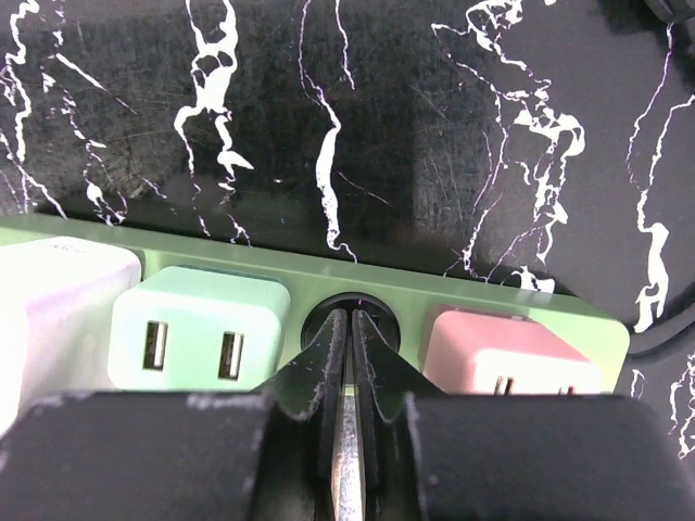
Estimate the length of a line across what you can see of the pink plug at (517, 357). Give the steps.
True size ≈ 5.0 cm
Edge pixels: (427, 349), (593, 364)
Size in pixels = √((593 - 427)² + (364 - 349)²) = 167 px
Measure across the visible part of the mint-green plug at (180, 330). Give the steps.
True size ≈ 4.3 cm
Edge pixels: (111, 324), (282, 339)
Size in pixels = √((282 - 111)² + (339 - 324)²) = 172 px
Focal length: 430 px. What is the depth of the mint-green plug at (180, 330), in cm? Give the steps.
Distance from the camera = focal length · true size / size in pixels = 430 · 4.3 / 172 = 10.8 cm
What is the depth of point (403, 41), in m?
0.156
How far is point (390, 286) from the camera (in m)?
0.154
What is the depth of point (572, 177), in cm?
17.5
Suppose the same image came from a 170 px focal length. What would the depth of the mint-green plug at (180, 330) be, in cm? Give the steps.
Distance from the camera = focal length · true size / size in pixels = 170 · 4.3 / 172 = 4.2 cm
